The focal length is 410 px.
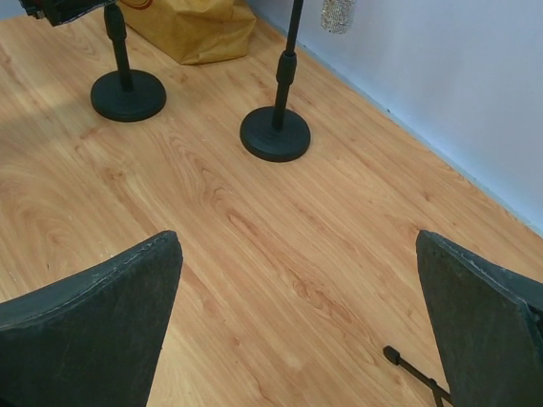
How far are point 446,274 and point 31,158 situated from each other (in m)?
0.58

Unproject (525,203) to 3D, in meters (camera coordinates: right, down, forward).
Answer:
(0.396, 0.000, 0.606)

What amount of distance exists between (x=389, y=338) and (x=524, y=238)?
0.28 metres

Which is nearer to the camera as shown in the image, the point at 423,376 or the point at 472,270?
the point at 472,270

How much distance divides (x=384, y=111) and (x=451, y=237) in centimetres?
27.2

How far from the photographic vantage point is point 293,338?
1.507ft

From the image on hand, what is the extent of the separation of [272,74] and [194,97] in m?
0.15

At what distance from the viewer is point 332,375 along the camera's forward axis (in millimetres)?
440

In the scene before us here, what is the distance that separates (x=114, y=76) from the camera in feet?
2.13

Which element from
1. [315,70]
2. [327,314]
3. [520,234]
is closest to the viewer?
[327,314]

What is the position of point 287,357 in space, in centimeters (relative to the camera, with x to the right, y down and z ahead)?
(1.9, 16.7, 44.6)

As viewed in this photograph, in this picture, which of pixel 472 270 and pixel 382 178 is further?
pixel 382 178

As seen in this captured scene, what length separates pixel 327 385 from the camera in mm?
433

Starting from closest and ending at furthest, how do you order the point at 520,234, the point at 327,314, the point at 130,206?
the point at 327,314 < the point at 130,206 < the point at 520,234

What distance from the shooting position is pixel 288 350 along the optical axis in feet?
1.48

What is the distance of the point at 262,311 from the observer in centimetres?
47.3

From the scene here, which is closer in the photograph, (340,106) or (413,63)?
(413,63)

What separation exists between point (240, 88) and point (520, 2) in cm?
42.8

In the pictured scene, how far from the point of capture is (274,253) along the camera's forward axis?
52.0cm

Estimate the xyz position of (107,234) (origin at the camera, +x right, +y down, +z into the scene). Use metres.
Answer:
(-0.196, 0.037, 0.511)

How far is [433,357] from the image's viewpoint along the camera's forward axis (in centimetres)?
46.1

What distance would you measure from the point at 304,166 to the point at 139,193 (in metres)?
0.23

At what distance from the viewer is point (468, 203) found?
0.61 metres
